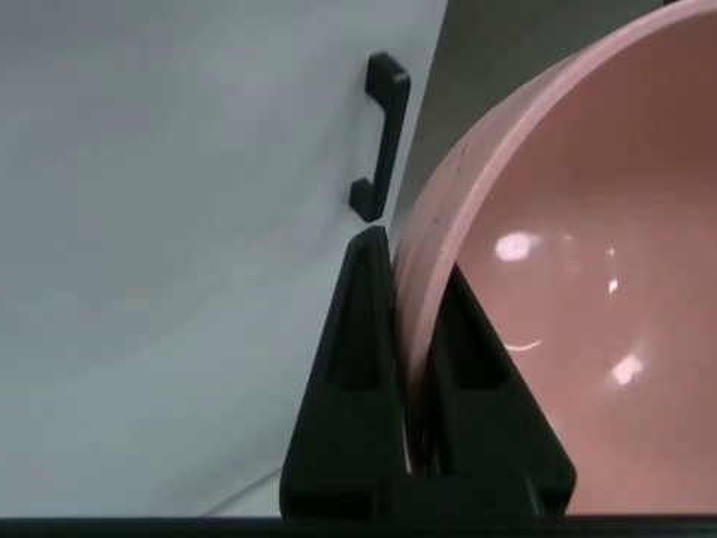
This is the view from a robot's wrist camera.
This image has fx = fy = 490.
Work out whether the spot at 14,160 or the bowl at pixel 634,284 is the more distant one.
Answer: the spot at 14,160
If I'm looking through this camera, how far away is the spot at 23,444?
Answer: around 30.0 centimetres
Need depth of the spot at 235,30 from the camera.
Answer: around 19.7 centimetres
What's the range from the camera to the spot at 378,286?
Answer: around 9.6 centimetres
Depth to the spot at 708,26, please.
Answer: around 9.2 centimetres
